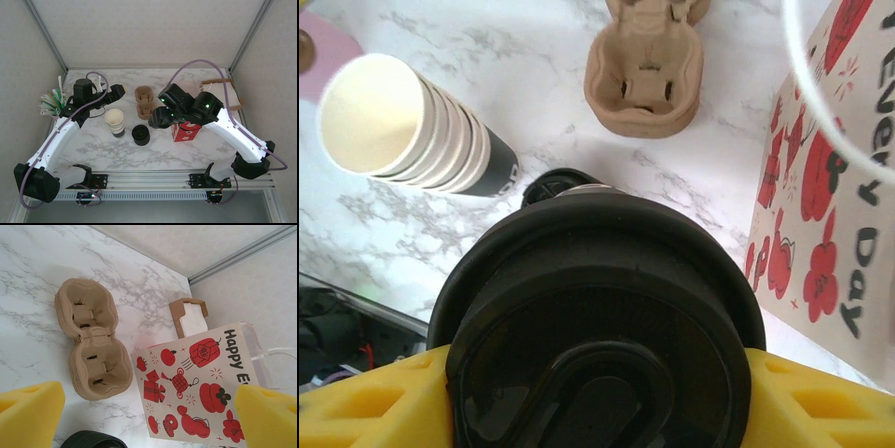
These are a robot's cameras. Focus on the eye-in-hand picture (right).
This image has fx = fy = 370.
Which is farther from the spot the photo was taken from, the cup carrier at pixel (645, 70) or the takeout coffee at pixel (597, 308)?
the cup carrier
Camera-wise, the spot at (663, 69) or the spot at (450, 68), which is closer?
the spot at (663, 69)
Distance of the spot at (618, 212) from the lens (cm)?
8.3 centimeters
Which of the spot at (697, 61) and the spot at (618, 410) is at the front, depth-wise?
the spot at (618, 410)
